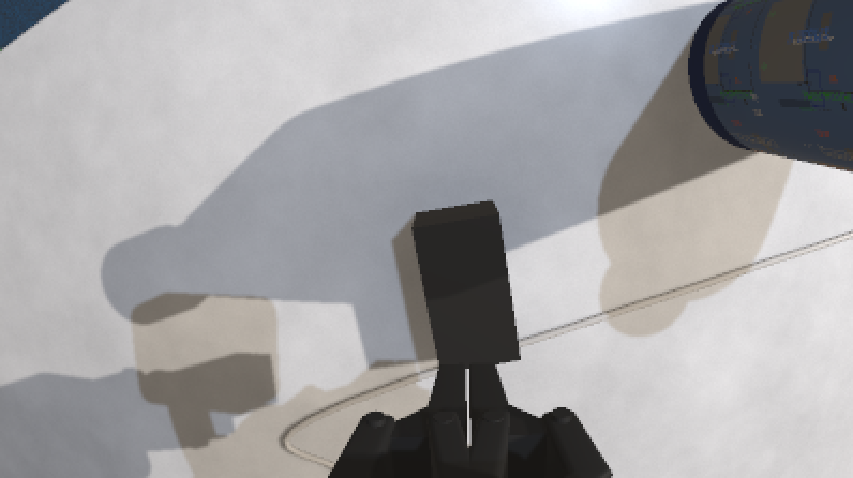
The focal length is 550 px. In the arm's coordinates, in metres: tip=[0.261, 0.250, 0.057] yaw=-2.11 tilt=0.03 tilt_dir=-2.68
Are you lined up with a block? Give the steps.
Block: at (466, 284)
Going straight down, the gripper lands at: (462, 331)
Error right in the picture ~ 0.002 m
Error up in the picture ~ 0.019 m
Picture right, in the arm's axes = (cos(yaw), sin(yaw)) = (cos(-2.11), sin(-2.11)) = (-0.513, -0.858)
Picture up, in the arm's axes = (-sin(yaw), cos(yaw)) = (0.858, -0.513)
Move = error right * picture right + error up * picture up = 0.002 * (-0.513, -0.858) + 0.019 * (0.858, -0.513) = (0.015, -0.011) m
New position = tip + move = (0.261, 0.250) + (0.015, -0.011) = (0.276, 0.239) m
Distance to move = sqrt(0.015**2 + (-0.011)**2) = 0.019 m
Lined up (within 0.02 m)? 0.019 < 0.02, so yes
